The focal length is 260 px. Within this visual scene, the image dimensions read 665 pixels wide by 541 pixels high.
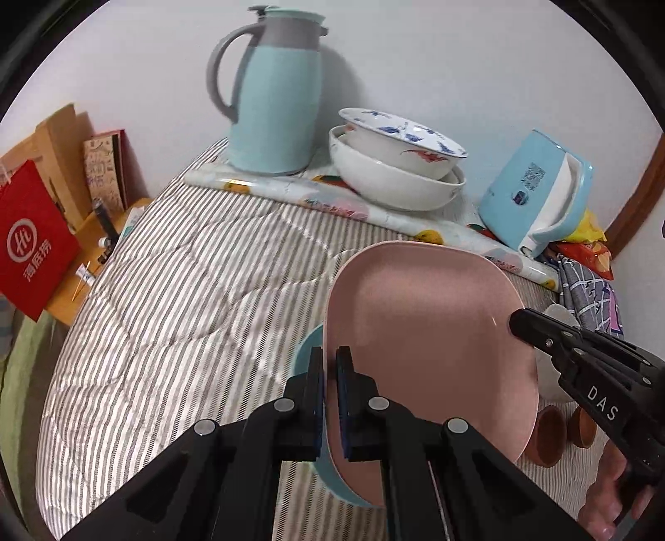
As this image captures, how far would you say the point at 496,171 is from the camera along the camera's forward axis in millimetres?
374

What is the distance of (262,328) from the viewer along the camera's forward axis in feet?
0.686

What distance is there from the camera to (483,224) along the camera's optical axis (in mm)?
371

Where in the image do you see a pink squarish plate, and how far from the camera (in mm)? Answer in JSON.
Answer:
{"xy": [419, 333], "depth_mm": 152}

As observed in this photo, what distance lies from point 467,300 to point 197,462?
0.176 metres

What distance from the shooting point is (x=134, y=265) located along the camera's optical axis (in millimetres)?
216

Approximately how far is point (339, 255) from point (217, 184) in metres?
0.182

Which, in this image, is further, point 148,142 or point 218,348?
point 148,142

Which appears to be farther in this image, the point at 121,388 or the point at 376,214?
the point at 376,214

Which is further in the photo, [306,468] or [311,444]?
[306,468]

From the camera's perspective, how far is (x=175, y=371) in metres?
0.173

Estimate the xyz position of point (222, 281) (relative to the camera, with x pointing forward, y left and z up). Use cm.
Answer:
(22.7, 10.1, 0.7)

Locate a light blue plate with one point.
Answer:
(305, 357)

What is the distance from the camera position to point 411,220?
0.952 ft

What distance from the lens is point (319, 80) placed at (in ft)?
0.829

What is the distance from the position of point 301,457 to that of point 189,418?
0.140 m

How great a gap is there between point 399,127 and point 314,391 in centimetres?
41.0

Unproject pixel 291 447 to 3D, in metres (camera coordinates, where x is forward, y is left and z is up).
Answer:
(0.064, 0.011, -0.046)

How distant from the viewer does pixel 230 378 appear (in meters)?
0.181
